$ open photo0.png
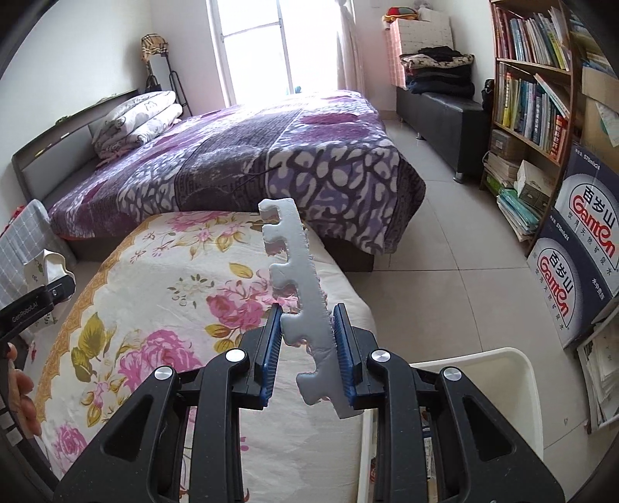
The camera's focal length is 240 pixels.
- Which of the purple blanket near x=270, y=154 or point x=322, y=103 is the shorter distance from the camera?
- The purple blanket near x=270, y=154
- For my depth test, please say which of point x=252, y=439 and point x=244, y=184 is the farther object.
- Point x=244, y=184
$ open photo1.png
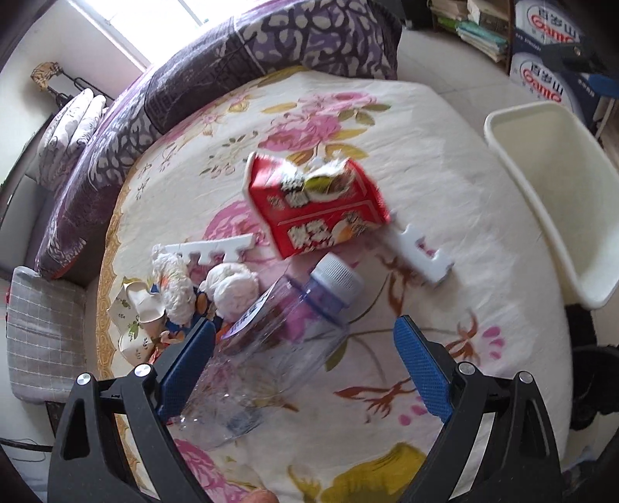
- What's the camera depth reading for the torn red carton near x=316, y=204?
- About 6 inches
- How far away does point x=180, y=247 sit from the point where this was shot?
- About 9 inches
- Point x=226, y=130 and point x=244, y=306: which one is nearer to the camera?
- Point x=244, y=306
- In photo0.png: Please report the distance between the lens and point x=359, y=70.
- About 67 inches
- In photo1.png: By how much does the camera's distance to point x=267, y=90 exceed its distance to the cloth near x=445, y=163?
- About 5 inches
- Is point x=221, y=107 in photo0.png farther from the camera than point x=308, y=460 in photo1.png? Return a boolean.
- True
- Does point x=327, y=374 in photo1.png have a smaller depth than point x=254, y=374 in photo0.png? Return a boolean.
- False
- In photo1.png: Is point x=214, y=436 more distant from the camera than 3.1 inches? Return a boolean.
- True
